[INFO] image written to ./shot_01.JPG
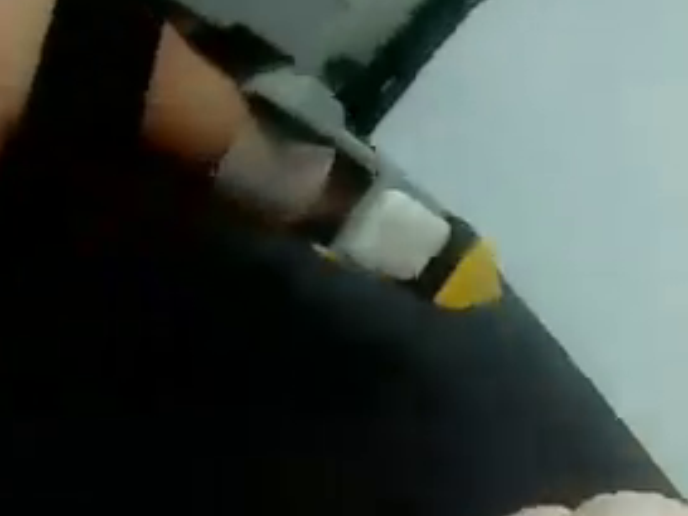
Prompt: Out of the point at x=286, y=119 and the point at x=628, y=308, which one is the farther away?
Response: The point at x=628, y=308.

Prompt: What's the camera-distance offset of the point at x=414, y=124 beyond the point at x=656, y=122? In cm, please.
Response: 24.2 cm.

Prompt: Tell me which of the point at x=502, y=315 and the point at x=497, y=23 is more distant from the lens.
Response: The point at x=497, y=23.

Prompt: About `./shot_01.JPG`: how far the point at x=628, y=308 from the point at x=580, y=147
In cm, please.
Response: 19.9 cm.

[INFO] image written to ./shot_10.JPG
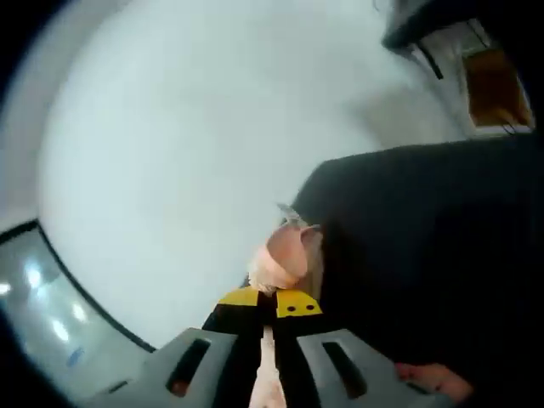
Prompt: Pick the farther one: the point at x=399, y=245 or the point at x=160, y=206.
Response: The point at x=160, y=206.

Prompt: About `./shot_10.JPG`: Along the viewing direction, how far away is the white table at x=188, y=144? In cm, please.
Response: 46.8 cm.

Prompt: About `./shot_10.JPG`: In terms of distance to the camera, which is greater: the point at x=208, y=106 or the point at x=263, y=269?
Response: The point at x=208, y=106.

